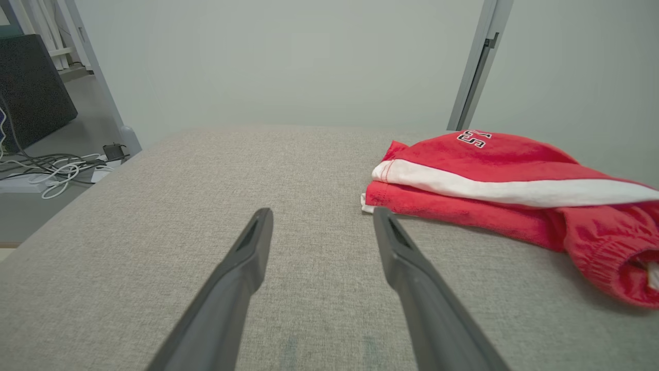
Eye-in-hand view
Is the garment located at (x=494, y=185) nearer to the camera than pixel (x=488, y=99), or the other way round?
The garment located at (x=494, y=185).

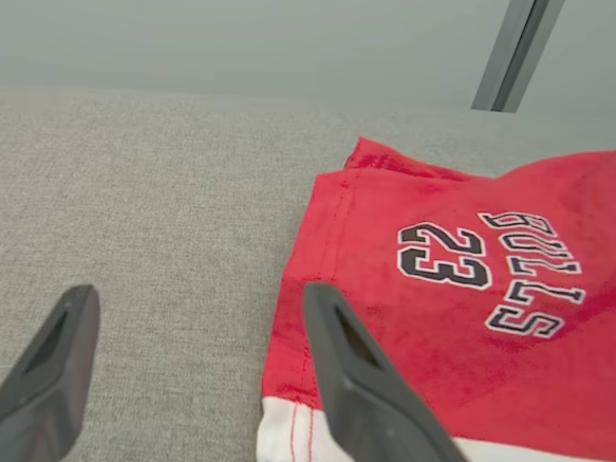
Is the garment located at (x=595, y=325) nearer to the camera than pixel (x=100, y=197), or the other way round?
The garment located at (x=595, y=325).

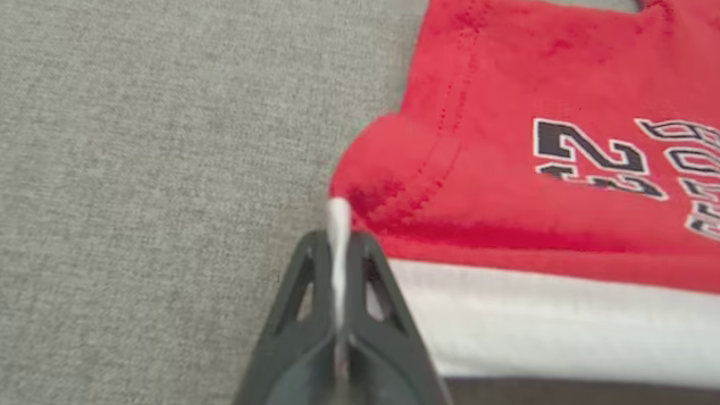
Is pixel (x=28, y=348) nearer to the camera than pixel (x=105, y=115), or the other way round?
Pixel (x=28, y=348).

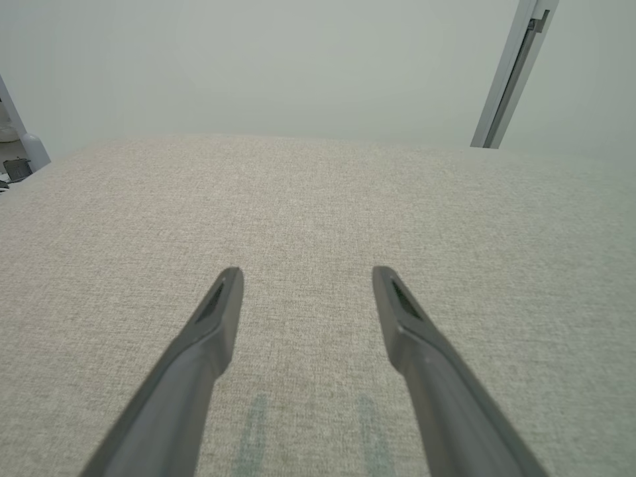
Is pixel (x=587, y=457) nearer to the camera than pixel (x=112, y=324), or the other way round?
Pixel (x=587, y=457).

